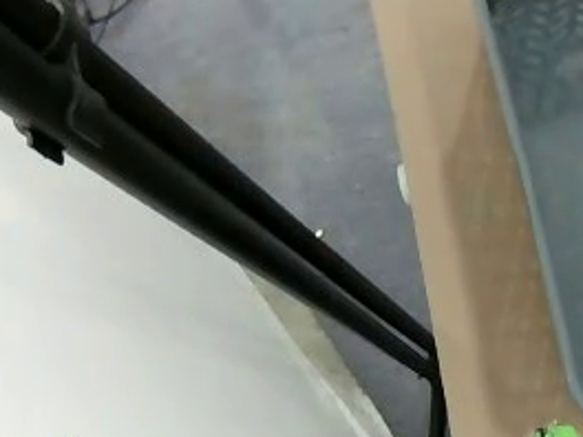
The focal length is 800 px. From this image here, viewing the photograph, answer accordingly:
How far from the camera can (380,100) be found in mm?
1521

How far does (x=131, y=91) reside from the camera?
37.8 cm

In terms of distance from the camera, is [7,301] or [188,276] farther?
[188,276]

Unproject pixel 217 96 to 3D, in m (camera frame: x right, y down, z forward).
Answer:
(-0.155, -0.253, 1.642)

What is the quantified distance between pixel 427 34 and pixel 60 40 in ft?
0.970

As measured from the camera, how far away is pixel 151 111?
396mm

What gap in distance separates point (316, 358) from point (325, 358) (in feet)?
0.053

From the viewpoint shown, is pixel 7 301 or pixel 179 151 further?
pixel 7 301

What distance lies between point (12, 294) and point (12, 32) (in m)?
0.424

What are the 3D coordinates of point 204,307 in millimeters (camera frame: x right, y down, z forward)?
(-124, 126, 1127)

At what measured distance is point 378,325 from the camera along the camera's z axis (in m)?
0.782

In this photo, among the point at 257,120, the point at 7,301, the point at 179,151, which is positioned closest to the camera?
the point at 179,151

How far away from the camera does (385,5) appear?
551mm

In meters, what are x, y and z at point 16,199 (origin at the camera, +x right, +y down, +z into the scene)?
(-0.293, -0.020, 0.819)

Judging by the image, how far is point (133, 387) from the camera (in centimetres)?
75.5

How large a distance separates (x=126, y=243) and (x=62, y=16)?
737mm

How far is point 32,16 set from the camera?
0.301m

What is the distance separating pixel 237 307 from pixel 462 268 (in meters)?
0.817

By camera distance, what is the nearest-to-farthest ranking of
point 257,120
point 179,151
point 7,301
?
point 179,151, point 7,301, point 257,120

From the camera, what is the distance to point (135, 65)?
1740 mm

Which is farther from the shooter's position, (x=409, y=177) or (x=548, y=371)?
(x=409, y=177)

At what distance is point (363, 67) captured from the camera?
1.553 metres

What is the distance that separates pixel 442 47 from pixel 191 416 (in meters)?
0.486
